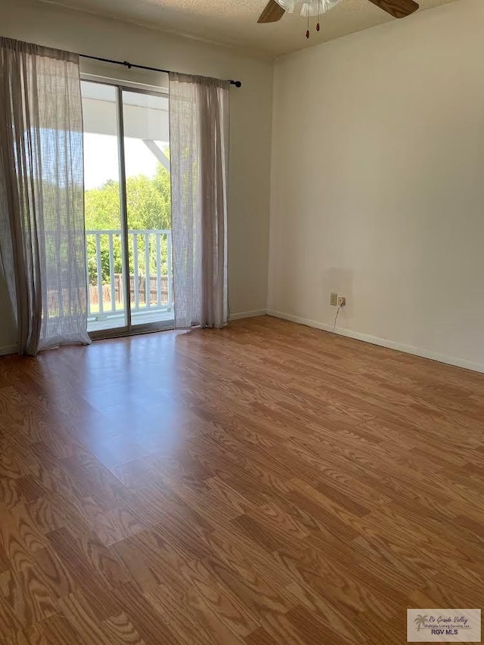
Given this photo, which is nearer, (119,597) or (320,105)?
(119,597)

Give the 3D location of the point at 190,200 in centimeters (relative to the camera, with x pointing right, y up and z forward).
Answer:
(-46, 109, 430)

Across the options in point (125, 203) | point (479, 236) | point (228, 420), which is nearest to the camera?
point (228, 420)

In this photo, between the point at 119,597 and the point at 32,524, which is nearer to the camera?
the point at 119,597

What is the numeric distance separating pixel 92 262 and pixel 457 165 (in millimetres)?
3320

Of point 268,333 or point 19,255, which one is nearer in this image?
point 19,255

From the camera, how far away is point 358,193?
13.7 ft

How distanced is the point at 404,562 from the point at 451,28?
3.49 m

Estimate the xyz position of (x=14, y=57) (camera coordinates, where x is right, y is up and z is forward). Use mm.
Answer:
(-1575, 1834, 3334)

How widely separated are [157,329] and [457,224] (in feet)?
8.86

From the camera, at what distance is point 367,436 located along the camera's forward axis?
2514mm

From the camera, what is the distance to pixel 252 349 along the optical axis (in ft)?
13.2

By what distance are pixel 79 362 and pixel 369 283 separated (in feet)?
8.18

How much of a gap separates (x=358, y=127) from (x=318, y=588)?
12.1 feet

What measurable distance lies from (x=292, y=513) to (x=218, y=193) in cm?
323

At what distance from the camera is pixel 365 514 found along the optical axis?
6.13 feet

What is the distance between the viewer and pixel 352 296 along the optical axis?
4367mm

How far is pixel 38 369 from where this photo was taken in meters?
3.42

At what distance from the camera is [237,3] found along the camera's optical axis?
3.41 m

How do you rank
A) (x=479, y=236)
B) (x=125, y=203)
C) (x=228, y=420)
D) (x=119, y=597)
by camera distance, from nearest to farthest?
(x=119, y=597) → (x=228, y=420) → (x=479, y=236) → (x=125, y=203)

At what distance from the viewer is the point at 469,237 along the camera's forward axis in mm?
3461

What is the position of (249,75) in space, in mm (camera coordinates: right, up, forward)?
(69, 2381, 4633)

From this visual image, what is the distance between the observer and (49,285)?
12.3 ft
